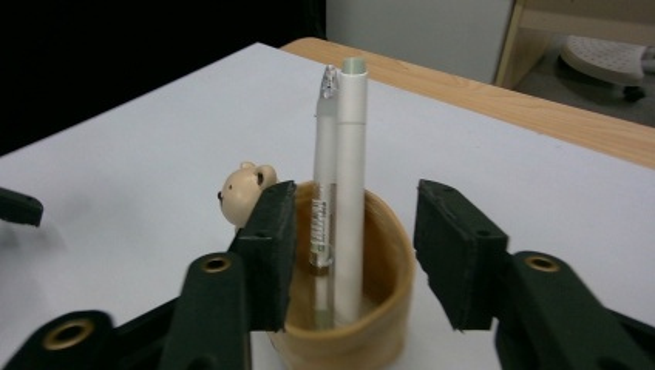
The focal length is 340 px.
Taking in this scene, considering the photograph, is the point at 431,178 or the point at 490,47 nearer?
the point at 431,178

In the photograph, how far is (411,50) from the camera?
4.710 ft

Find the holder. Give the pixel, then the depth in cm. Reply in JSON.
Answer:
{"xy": [386, 255], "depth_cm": 15.3}

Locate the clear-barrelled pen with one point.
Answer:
[325, 176]

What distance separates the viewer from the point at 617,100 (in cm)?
130.5

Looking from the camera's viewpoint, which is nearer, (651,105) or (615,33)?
(615,33)

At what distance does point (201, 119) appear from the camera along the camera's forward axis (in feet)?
1.208

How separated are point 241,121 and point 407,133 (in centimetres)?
17.3

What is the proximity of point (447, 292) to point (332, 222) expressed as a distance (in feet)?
0.233

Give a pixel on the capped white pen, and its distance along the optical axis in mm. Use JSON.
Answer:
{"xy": [351, 184], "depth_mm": 143}

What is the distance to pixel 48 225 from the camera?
0.899 feet

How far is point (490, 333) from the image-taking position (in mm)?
177

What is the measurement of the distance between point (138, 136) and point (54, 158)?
8.3 centimetres

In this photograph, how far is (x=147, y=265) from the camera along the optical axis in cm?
23.4

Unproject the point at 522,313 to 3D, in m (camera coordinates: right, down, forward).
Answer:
(0.036, 0.024, 0.061)

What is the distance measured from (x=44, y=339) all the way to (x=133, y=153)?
322 millimetres

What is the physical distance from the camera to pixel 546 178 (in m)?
0.253

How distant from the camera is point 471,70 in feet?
4.351

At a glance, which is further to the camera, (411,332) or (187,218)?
(187,218)

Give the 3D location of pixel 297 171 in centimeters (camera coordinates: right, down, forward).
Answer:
(-2.5, -1.1, 28.8)
